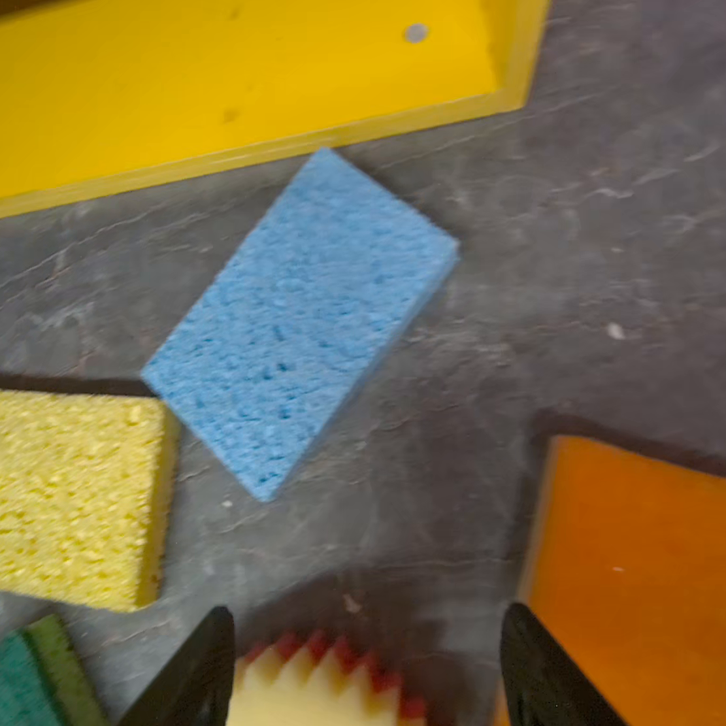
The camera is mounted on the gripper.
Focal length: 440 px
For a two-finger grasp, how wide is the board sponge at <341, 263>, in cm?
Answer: 7.4
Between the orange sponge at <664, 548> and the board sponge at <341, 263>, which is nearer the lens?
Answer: orange sponge
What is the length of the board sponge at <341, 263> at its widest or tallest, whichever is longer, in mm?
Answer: 119
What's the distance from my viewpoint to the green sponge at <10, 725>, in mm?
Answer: 160
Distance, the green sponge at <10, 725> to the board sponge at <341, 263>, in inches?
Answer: 8.0
